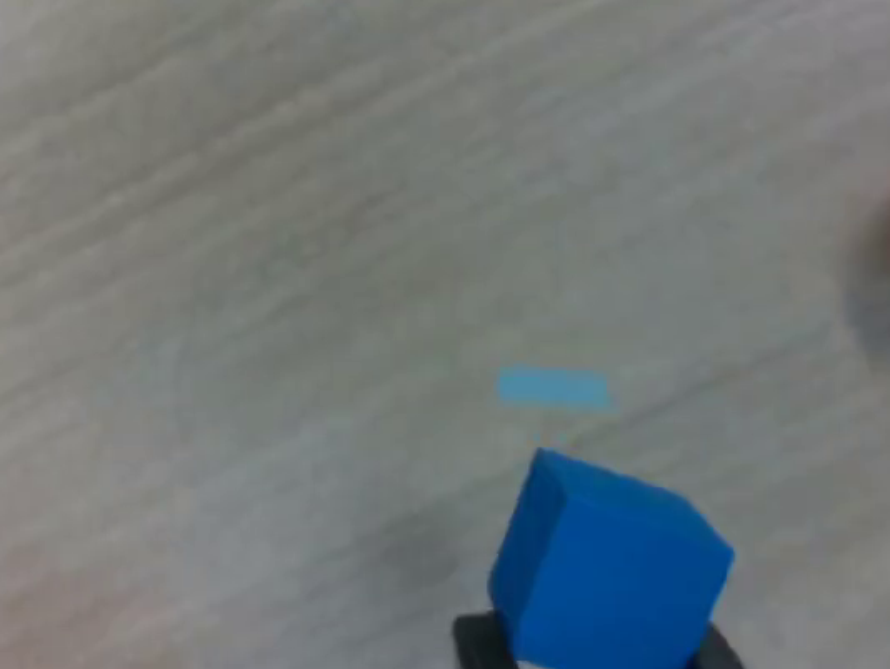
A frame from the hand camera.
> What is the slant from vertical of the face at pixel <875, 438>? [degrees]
90
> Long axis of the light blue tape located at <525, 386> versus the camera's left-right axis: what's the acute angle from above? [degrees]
6
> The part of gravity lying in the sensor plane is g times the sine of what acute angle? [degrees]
17
